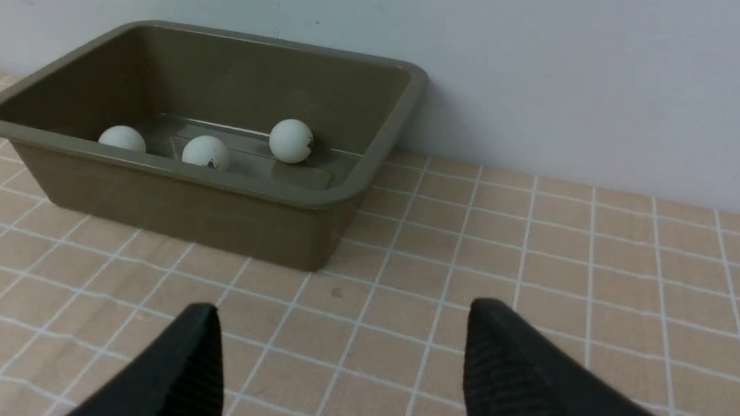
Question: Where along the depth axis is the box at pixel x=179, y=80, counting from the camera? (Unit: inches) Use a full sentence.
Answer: The camera is separated from the box at pixel x=179, y=80 by 25.0 inches.

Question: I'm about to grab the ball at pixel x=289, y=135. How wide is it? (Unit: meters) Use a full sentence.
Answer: The real width of the ball at pixel x=289, y=135 is roughly 0.039 meters.

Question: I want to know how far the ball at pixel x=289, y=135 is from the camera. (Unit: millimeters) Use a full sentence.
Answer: The camera sees the ball at pixel x=289, y=135 at a depth of 564 millimeters.

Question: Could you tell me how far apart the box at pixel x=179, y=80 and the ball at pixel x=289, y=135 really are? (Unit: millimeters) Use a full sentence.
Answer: A string stretched from the box at pixel x=179, y=80 to the ball at pixel x=289, y=135 would measure 146 millimeters.

